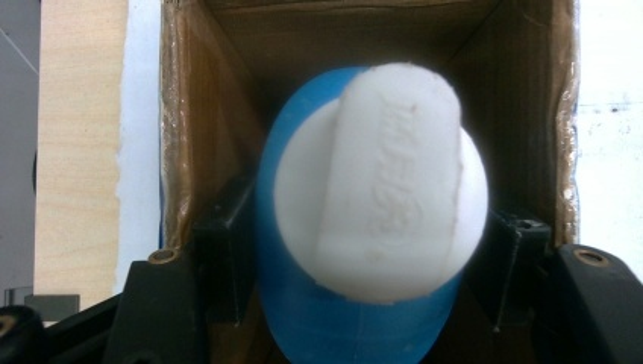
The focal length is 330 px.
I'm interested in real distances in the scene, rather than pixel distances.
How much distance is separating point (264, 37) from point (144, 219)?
0.206 meters

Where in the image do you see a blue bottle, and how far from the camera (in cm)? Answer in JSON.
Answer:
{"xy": [332, 334], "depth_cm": 7.8}

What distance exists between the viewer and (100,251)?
255 millimetres

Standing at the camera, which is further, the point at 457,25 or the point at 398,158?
the point at 457,25

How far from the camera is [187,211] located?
73mm

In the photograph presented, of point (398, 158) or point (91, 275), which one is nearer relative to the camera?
point (398, 158)

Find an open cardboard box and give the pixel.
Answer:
(220, 91)

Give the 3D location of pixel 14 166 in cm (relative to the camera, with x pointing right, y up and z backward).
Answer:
(-82.0, 4.4, -87.2)

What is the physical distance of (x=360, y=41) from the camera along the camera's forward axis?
105mm

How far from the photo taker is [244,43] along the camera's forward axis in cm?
9.9

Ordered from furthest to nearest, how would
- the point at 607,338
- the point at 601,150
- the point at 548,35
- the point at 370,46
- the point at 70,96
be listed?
the point at 70,96 > the point at 601,150 > the point at 370,46 > the point at 548,35 > the point at 607,338

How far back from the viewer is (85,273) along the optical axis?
0.255 meters

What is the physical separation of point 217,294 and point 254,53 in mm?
78

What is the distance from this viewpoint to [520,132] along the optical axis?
96 mm

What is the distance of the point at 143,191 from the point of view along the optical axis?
251 mm

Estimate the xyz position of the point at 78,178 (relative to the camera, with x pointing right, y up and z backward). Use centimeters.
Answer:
(-19.4, 0.3, -26.0)

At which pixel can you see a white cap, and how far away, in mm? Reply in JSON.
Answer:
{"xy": [387, 188], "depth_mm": 61}

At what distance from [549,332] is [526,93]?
0.062 meters

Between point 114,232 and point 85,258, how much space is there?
31 mm

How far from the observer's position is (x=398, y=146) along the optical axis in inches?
2.40
